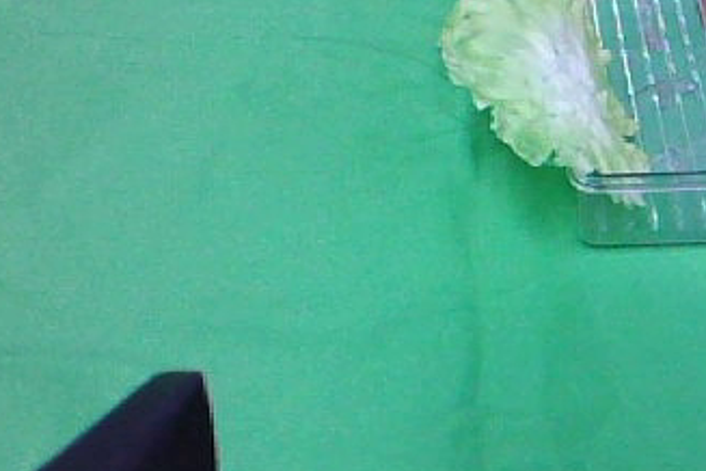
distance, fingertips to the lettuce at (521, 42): 33.1cm
